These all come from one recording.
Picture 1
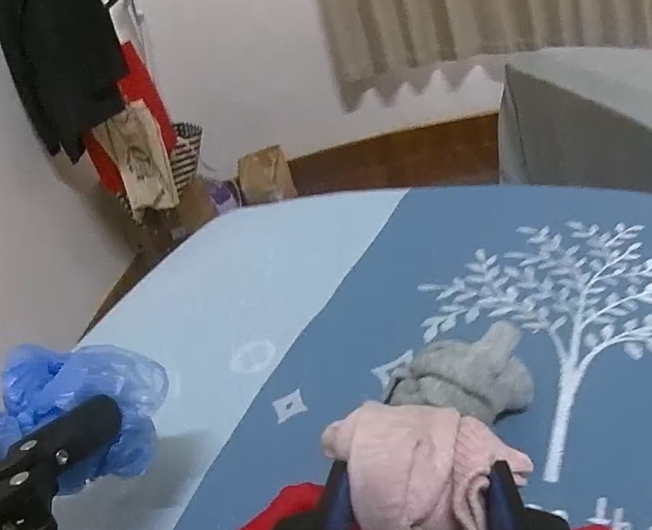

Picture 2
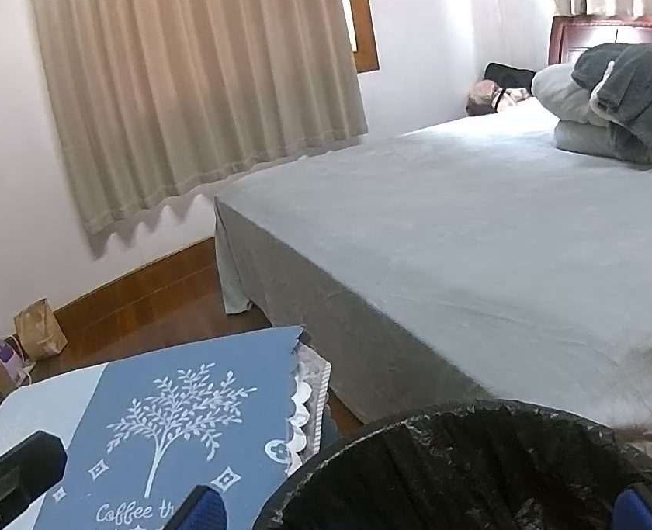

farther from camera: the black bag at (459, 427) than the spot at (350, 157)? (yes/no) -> No
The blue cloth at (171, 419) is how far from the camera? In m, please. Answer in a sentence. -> The blue cloth at (171, 419) is at a depth of 0.535 m.
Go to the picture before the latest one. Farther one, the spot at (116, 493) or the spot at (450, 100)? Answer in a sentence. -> Between the spot at (450, 100) and the spot at (116, 493), the one that lies farther from the camera is the spot at (450, 100).
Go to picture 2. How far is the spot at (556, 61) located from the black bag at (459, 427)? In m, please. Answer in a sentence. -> The actual distance between the spot at (556, 61) and the black bag at (459, 427) is close to 2.690 m.
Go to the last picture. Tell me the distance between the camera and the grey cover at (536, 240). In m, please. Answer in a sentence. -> The range from the camera to the grey cover at (536, 240) is 0.822 m.
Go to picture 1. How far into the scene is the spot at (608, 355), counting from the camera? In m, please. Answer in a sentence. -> The spot at (608, 355) appears at a camera distance of 0.206 m.
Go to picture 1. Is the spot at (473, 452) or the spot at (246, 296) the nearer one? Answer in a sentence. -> For the spot at (473, 452) versus the spot at (246, 296), closer to the camera is the spot at (473, 452).
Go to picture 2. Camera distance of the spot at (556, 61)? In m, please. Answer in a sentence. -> Relative to the camera, the spot at (556, 61) sits at a depth of 2.387 m.
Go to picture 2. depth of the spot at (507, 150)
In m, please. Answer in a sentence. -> The range from the camera to the spot at (507, 150) is 1.593 m.
